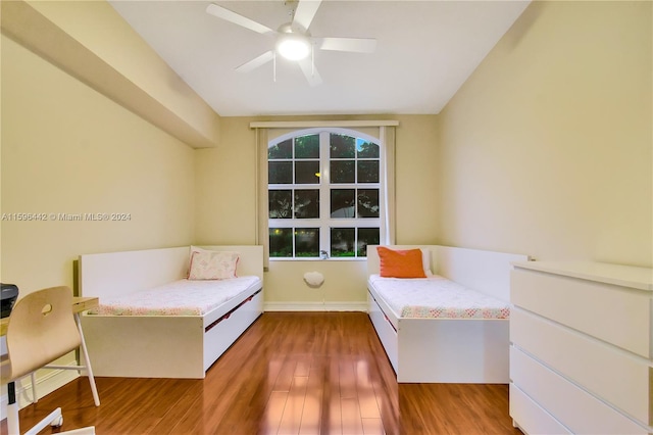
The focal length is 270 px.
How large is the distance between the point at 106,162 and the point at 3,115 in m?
0.73

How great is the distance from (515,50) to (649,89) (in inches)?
43.0

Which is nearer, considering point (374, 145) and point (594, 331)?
point (594, 331)

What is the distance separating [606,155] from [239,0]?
2.30 m

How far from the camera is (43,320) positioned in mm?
1339

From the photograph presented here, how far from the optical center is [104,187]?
2273 millimetres

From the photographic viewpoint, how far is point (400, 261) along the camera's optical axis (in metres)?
3.24

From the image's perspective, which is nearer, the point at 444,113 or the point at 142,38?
the point at 142,38

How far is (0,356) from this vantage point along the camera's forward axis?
125cm

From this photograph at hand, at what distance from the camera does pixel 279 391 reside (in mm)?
1813

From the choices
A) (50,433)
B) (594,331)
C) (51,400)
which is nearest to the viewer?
(594,331)

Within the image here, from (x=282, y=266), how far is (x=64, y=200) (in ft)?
7.57

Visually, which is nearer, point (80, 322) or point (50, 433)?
point (50, 433)

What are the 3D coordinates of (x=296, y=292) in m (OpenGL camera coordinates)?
(-0.41, -1.02, -3.69)

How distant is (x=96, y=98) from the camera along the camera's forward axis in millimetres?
2180

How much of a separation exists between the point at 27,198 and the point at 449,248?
361cm

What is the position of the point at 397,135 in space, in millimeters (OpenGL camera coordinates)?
(955, 1106, -3666)

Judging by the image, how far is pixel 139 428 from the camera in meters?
1.48

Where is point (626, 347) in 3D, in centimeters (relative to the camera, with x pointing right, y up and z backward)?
(99, -43, -90)

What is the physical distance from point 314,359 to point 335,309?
4.66 feet

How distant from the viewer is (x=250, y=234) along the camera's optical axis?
3697 millimetres

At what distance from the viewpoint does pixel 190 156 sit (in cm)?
365

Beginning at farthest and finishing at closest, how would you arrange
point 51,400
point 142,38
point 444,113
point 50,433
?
point 444,113, point 142,38, point 51,400, point 50,433
